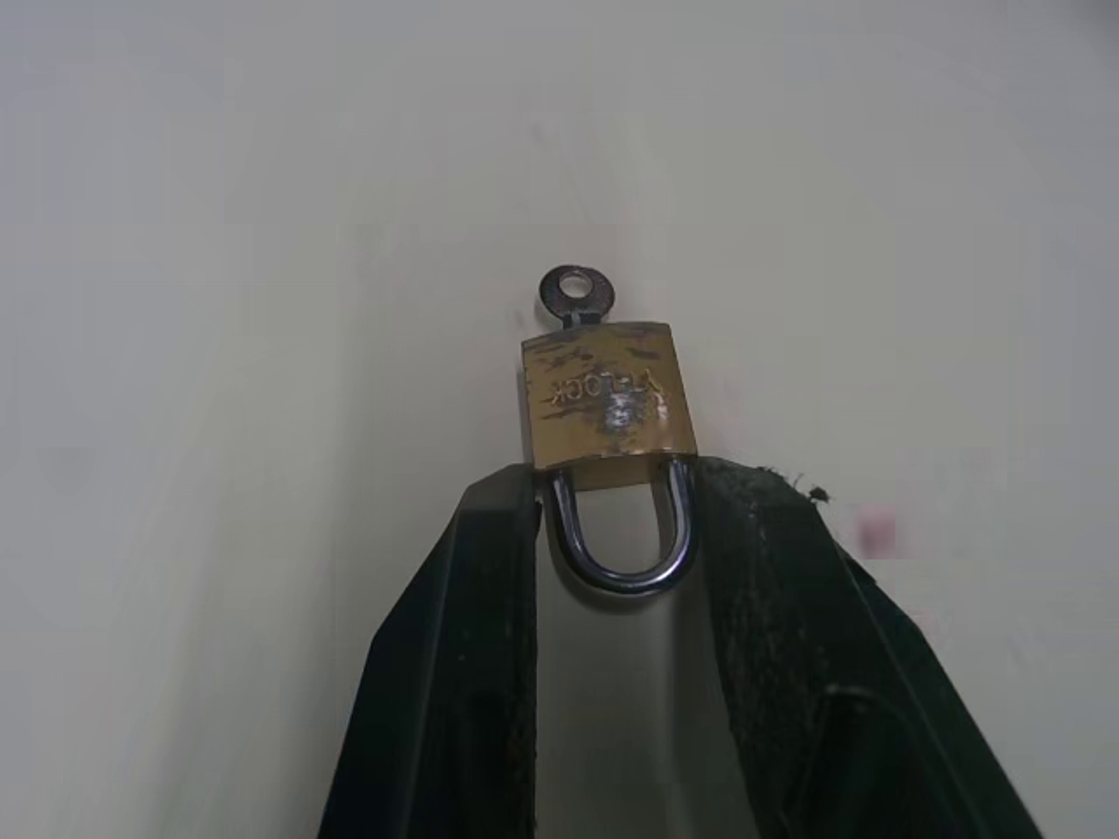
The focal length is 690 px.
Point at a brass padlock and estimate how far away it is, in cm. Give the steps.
Pixel: (604, 385)
Endpoints: (532, 439), (690, 418)
Apparent span = √((690 - 532)² + (439 - 418)²) = 159 px
Real span ≈ 2.2 cm
Depth = focal length × real span / apparent span = 690 × 2.2 / 159 = 9.5 cm
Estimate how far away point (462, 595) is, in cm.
6.9
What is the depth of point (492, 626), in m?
0.065
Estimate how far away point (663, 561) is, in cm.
9.1
